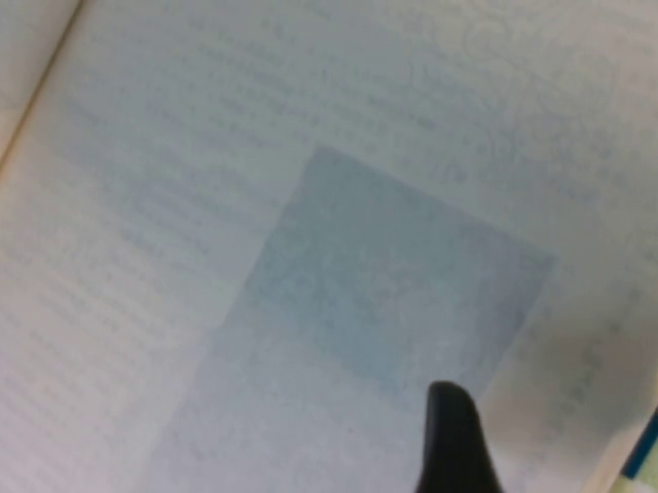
Say the depth of the spot at [373, 205]. Report lengths in cm.
Around 15.4 centimetres.
camera to the spot at [591, 30] distance pls
Report lengths in cm.
Around 14.5 centimetres.
Distance from the spot at [373, 205] to the spot at [126, 268], in cm?
Around 7.2 centimetres.
Which is at a greater distance from the camera, the spot at [126, 268] or the spot at [653, 159]?
The spot at [126, 268].
Work out how far the spot at [591, 30] is from the spot at [287, 27]. Report lengths in cm.
Around 7.6 centimetres.
please estimate depth for the spot at [281, 147]
Report lengths in cm.
Around 16.4 centimetres.
what depth is the spot at [433, 238] at
Report lengths in cm.
Around 14.8 centimetres.
Give me the range from the camera to the spot at [287, 27]. Report lengths in cm.
Around 16.8 centimetres.
